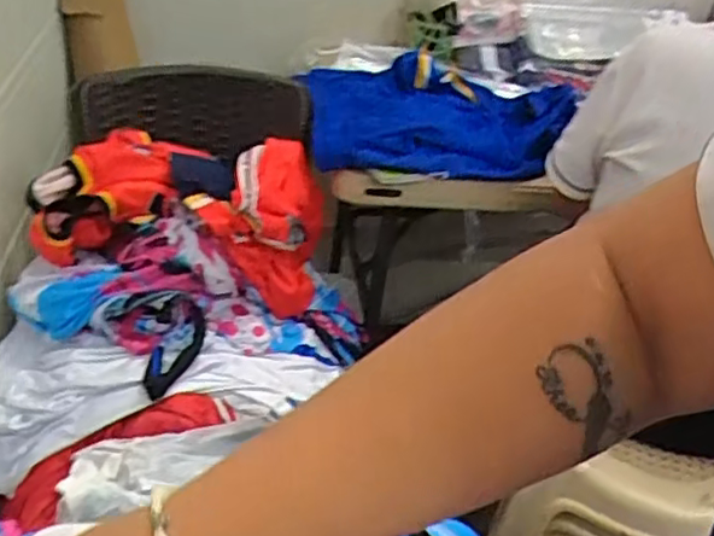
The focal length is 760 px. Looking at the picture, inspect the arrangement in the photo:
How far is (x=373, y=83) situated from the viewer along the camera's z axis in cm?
125.3

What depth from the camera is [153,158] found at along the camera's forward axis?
1.02m

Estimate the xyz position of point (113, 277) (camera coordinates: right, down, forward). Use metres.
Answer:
(-0.305, 0.011, 0.950)

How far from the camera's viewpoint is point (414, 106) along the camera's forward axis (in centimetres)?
125.4

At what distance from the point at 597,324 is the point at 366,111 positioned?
2.965 ft

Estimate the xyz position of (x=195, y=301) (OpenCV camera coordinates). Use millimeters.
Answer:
(-209, 43, 981)

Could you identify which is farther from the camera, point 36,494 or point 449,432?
point 36,494

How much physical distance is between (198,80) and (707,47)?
0.67 metres

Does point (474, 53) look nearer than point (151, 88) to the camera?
No

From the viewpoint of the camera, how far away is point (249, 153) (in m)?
1.08

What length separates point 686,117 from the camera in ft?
2.70

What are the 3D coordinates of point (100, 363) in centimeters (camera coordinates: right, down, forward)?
(-31.9, 11.9, 94.1)

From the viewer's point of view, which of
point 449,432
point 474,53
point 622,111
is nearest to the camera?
point 449,432

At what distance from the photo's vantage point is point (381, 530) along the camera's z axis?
0.29m

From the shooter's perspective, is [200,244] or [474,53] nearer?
[200,244]

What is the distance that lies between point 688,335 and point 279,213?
833 millimetres

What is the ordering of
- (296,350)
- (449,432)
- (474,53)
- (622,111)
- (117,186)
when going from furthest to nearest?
(474,53) → (296,350) → (117,186) → (622,111) → (449,432)

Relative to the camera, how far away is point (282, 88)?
1122 millimetres

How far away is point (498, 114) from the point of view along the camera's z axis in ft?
4.01

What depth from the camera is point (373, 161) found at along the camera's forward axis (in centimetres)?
107.3

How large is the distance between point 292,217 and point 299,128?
0.569 feet

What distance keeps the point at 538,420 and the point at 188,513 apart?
0.442ft

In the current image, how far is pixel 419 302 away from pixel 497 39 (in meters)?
0.69
